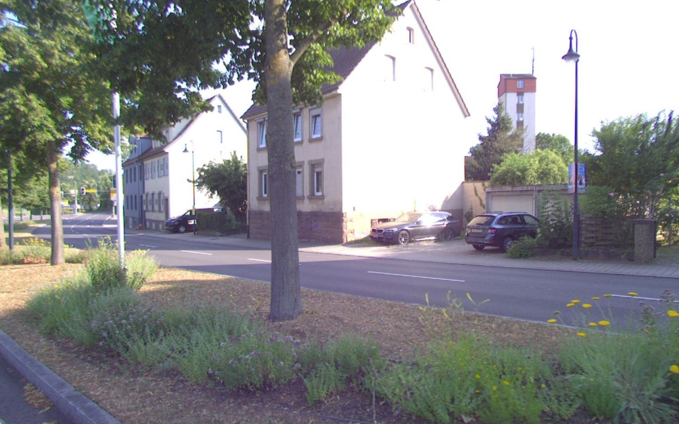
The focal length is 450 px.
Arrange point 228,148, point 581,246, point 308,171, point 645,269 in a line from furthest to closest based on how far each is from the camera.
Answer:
point 228,148 > point 308,171 > point 581,246 > point 645,269

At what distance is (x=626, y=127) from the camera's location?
16.7 meters

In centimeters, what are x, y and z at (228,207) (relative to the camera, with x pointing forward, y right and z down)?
(3414, -810, -30)

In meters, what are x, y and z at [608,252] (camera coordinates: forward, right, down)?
(12.95, 7.97, 1.16)

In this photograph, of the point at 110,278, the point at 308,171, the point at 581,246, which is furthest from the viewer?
the point at 308,171

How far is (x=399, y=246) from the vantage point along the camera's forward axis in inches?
780

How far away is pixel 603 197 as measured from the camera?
1468cm

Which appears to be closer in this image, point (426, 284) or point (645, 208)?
point (426, 284)

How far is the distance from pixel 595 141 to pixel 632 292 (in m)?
11.7

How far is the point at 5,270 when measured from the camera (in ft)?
44.3

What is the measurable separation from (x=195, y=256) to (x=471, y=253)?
1100 centimetres

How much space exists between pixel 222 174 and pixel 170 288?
973 inches

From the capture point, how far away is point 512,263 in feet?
45.6

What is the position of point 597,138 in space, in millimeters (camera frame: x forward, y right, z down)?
(16834, 9915, -2754)

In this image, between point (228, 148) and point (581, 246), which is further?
point (228, 148)

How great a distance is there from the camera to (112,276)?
24.5ft

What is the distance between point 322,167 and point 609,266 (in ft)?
44.7

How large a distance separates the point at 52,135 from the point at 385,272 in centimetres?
934

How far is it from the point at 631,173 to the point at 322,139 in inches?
529

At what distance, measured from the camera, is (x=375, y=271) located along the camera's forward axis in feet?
43.1

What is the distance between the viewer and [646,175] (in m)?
15.3

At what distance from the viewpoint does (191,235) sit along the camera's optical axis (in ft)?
125

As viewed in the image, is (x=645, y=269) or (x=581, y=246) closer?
(x=645, y=269)
